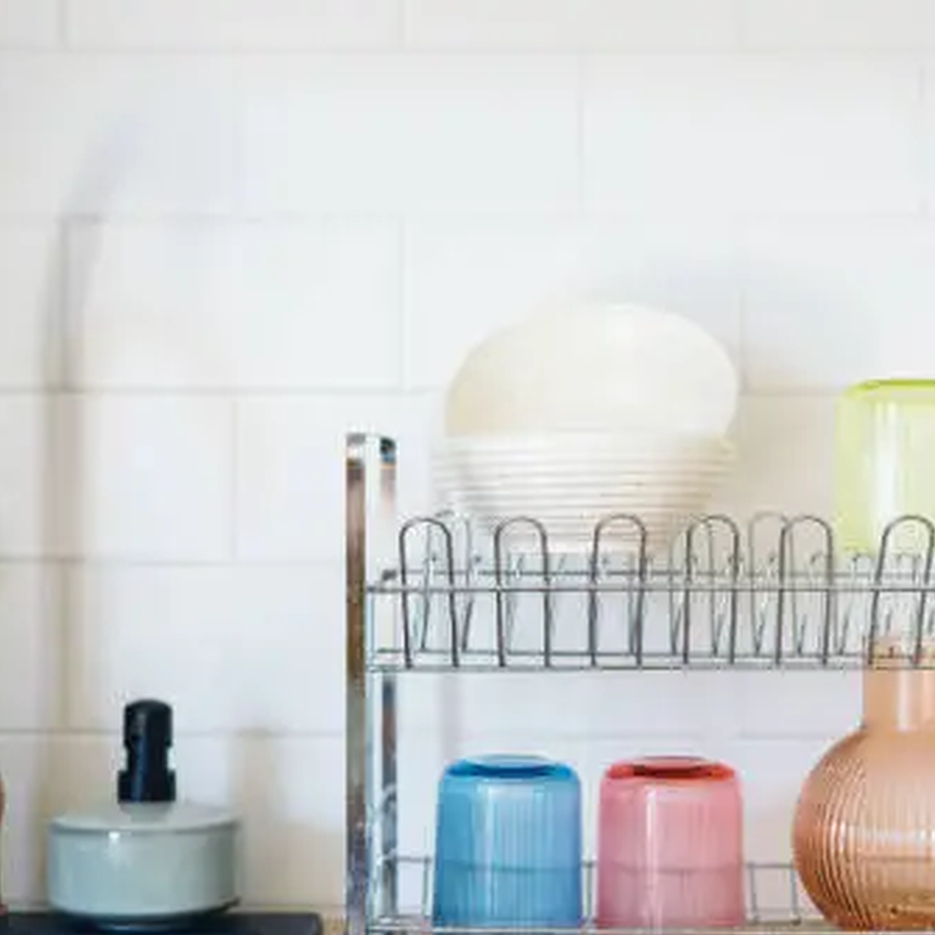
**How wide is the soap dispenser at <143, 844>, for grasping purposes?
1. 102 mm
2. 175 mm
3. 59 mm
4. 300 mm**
1

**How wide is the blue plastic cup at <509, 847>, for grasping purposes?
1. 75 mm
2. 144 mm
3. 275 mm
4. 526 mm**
1

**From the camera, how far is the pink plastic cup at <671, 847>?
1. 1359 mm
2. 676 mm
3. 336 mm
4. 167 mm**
1

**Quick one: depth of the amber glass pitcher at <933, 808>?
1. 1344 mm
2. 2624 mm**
1

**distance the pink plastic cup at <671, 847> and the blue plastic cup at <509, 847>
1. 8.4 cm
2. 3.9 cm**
1

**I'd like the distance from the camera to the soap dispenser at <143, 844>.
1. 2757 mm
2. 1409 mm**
2

